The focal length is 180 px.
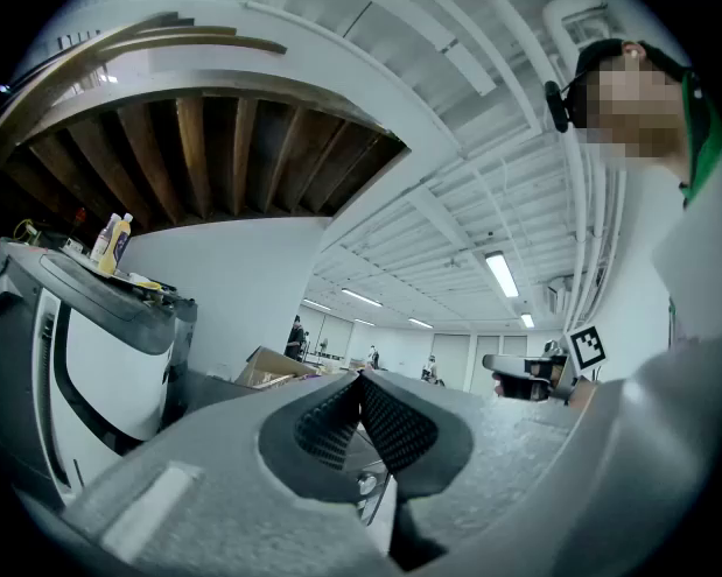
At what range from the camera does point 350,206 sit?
1.635 m

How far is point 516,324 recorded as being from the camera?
3844 millimetres

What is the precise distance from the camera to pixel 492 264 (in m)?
1.647

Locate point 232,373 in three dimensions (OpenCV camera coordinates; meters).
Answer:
(-1.044, 0.700, 1.179)

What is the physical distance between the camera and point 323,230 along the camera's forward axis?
202.3 cm

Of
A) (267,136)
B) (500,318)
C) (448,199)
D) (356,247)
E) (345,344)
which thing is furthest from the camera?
(345,344)

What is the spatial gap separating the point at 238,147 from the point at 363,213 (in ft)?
3.973

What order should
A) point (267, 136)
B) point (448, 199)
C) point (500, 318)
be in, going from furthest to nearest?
point (500, 318)
point (448, 199)
point (267, 136)

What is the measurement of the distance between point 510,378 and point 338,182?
165.7 cm

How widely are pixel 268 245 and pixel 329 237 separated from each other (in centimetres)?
85.4

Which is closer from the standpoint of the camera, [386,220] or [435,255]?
[386,220]

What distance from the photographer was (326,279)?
4.249 meters

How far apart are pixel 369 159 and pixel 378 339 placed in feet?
17.230

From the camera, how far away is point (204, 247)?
123.3 cm

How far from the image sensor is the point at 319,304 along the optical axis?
16.747 feet

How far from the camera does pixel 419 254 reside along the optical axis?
253.6cm

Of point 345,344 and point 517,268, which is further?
point 345,344

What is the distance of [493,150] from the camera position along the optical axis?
0.717 metres

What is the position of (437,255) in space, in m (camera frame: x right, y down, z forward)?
(1.114, -0.472, 2.402)

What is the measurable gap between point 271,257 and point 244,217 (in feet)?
1.546

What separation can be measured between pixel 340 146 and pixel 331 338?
16.845 ft

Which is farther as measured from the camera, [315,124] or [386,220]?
[386,220]

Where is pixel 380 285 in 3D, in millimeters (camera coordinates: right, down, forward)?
(435, -77, 3840)
